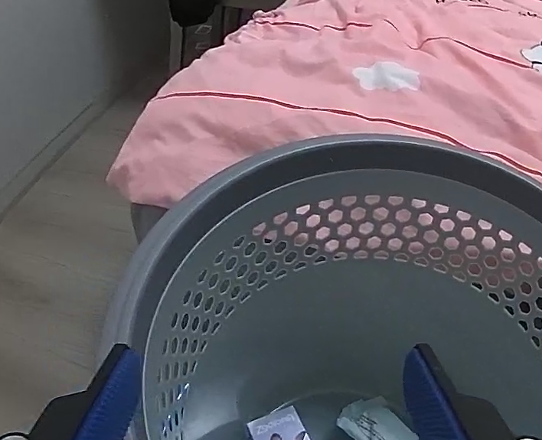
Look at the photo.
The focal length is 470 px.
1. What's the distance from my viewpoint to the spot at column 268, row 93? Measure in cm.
51.1
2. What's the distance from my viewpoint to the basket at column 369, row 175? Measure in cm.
26.5
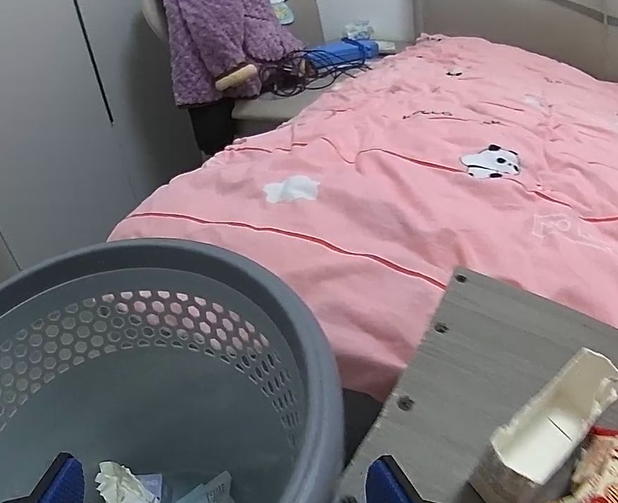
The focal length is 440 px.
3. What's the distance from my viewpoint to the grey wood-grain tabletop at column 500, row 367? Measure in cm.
21.1
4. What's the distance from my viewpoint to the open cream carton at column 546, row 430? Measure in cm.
14.2
